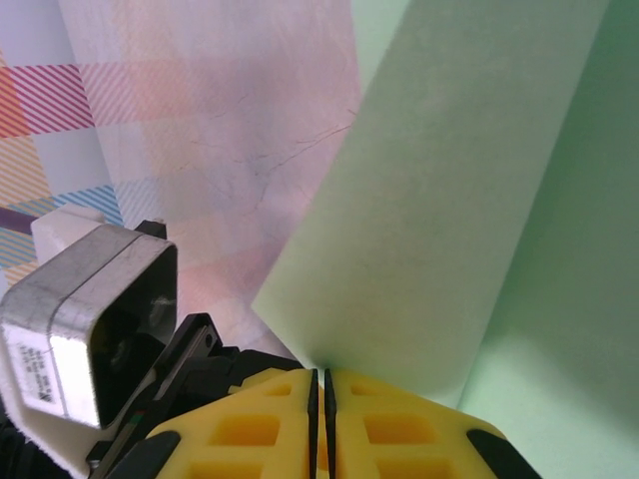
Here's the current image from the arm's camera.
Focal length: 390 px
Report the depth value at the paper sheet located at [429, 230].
Somewhere near 78 millimeters.
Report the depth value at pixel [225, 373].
Somewhere near 146 millimeters.
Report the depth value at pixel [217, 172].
Somewhere near 215 millimeters.
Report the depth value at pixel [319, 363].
Somewhere near 94 millimeters.
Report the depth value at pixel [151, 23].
Somewhere near 232 millimeters.
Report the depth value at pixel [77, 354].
Somewhere near 88 millimeters.
